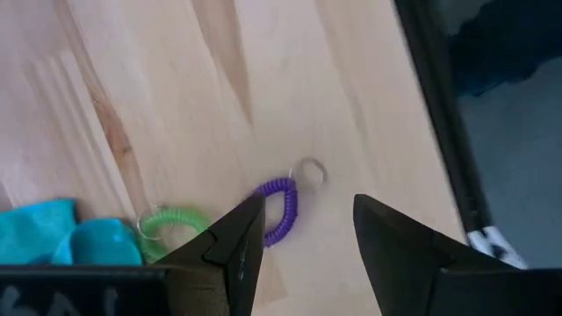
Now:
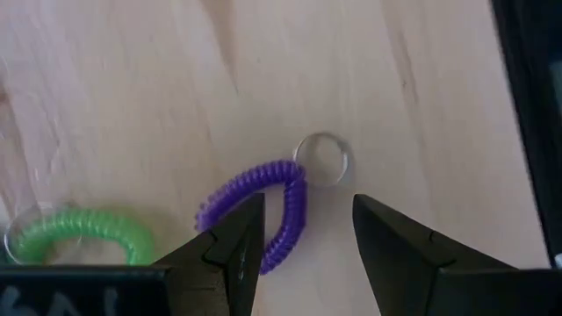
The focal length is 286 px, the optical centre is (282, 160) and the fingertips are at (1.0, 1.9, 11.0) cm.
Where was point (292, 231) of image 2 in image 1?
[289, 219]
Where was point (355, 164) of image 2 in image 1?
[328, 177]
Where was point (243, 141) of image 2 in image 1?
[258, 165]
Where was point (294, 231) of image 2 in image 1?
[291, 219]
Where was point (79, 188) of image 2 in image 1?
[171, 195]
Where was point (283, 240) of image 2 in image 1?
[284, 224]
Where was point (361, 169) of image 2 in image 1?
[333, 180]
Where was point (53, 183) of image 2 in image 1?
[157, 193]
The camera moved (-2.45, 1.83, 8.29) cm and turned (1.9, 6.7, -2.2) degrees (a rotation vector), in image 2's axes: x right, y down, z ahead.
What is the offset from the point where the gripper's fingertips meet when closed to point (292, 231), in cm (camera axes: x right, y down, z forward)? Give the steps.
Match in image 1: (289, 219)
Lens distortion: small
Corrected for the turn = (289, 219) rotated by (-1.9, -6.7, 2.2) degrees = (253, 229)
Parallax in x = 253 - 292 = -39 px
Pixels from centre = 253 - 282 = -29 px
Depth = (focal length · move right - pixels from centre · move ahead) / parallax = (286 · (-2.45) - (-29) · 8.29) / (-39) = (-700.7 - (-240.41)) / (-39) = -460.29 / (-39) = 11.8 cm
Right of the camera = (x - centre x) · depth / focal length = (292 - 282) · 11.8 / 286 = 0.4 cm
Down from the camera = (y - centre y) · depth / focal length = (231 - 160) · 11.8 / 286 = 2.9 cm
From the fingertips = (right, down, depth) - fingertips = (0.4, 2.9, 11.8) - (1.0, 1.9, 11.0) = (-0.6, 1.0, 0.8) cm
Would the fingertips close on that exact spot? maybe
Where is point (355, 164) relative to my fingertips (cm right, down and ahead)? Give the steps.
Match in image 1: (328, 177)
Lens distortion: small
Corrected for the turn = (328, 177) rotated by (-1.9, -6.7, 2.2) degrees = (293, 187)
Parallax in x = 293 - 355 = -62 px
Pixels from centre = 293 - 282 = 11 px
Depth = (focal length · move right - pixels from centre · move ahead) / parallax = (286 · (-2.45) - 11 · 8.29) / (-62) = (-700.7 - 91.19) / (-62) = -791.89 / (-62) = 12.8 cm
Right of the camera = (x - centre x) · depth / focal length = (355 - 282) · 12.8 / 286 = 3.3 cm
Down from the camera = (y - centre y) · depth / focal length = (164 - 160) · 12.8 / 286 = 0.2 cm
From the fingertips = (right, down, depth) - fingertips = (3.3, 0.2, 12.8) - (1.0, 1.9, 11.0) = (2.3, -1.7, 1.8) cm
Would the fingertips close on that exact spot? no
